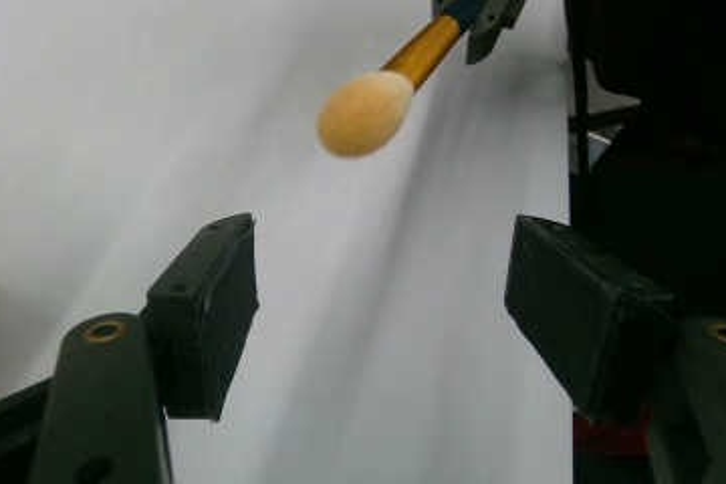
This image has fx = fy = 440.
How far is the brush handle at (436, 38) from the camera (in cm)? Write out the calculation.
Physical size ≈ 1.2 cm
Edges: (426, 29), (449, 51)
Apparent size = sqrt((449 - 426)^2 + (51 - 29)^2) = 32 px
Distance from the camera = focal length * physical size / apparent size = 440 * 1.2 / 32 = 16.5 cm
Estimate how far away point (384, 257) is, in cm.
25.5
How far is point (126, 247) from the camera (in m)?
0.220
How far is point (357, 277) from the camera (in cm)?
24.5
